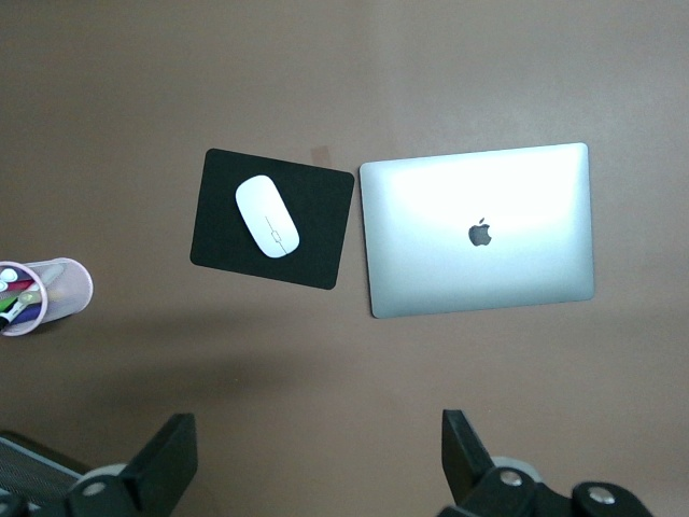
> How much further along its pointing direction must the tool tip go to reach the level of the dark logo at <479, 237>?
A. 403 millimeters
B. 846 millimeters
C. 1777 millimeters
A
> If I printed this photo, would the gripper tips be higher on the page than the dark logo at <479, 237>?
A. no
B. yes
A
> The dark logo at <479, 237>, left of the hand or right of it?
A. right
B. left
A
